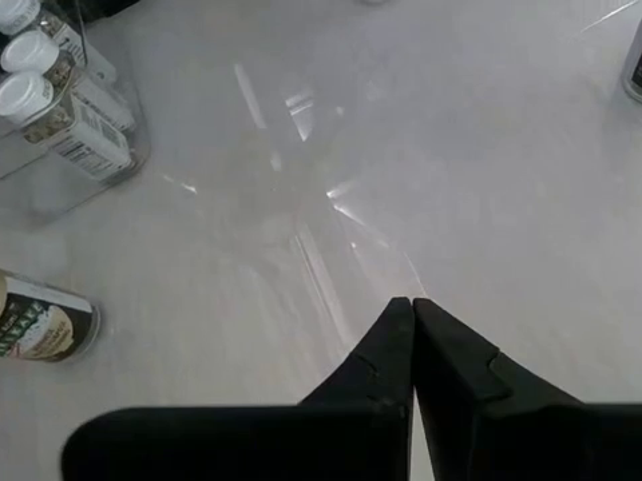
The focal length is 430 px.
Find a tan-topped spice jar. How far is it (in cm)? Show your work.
Location: (8, 318)
Opposite edges: (11, 356), (20, 277)
Apparent size = sqrt((20 - 11)^2 + (356 - 277)^2) = 80 px
Physical size: about 5.7 cm
Distance from the camera = focal length * physical size / apparent size = 430 * 5.7 / 80 = 30.6 cm
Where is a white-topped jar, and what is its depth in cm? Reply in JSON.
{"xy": [32, 54], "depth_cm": 36.3}
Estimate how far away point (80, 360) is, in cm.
36.0
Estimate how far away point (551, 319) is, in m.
0.285
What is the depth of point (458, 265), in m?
0.315
